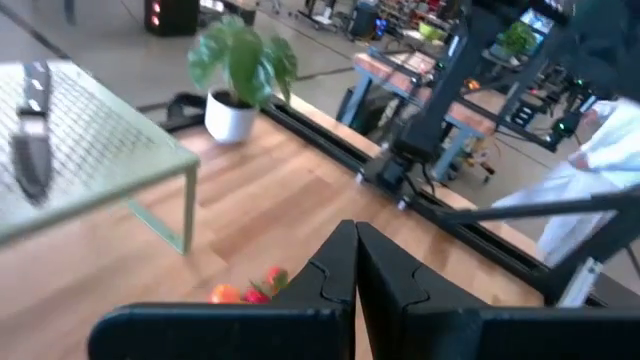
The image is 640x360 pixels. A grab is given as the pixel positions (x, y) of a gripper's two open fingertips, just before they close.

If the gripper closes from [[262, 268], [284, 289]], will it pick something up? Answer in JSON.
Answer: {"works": true}

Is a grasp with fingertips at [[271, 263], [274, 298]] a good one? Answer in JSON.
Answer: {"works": true}

